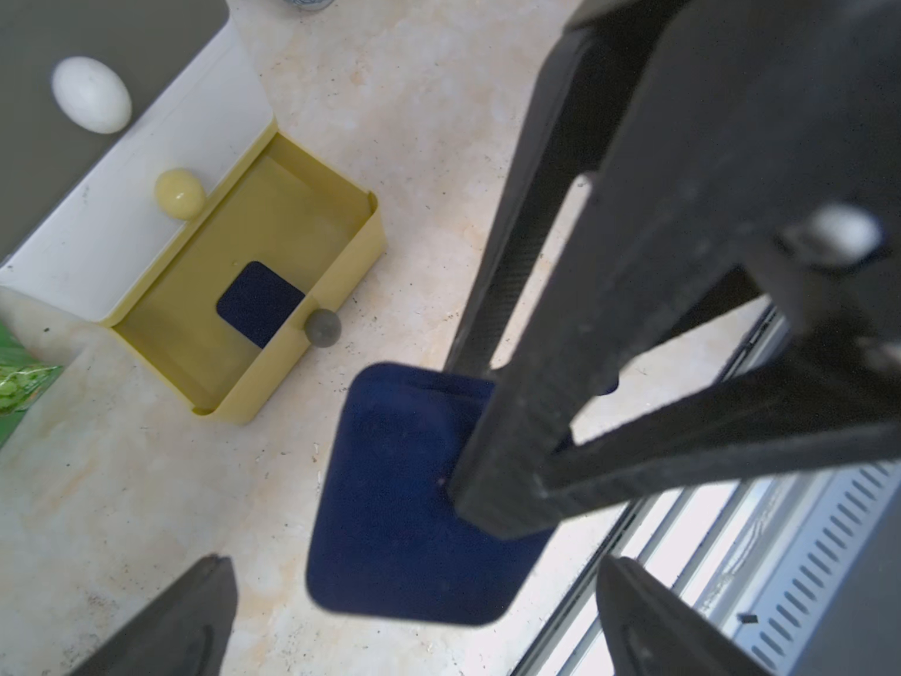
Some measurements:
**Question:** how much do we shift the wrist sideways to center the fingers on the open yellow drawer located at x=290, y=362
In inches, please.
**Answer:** left 3.5 in

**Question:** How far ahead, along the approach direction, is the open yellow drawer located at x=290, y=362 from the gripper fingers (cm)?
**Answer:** 21.5 cm

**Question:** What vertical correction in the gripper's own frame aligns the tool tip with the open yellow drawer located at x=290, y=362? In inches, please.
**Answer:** down 2.7 in

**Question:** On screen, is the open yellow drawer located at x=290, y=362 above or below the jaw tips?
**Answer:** above

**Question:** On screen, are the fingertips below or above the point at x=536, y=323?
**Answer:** below

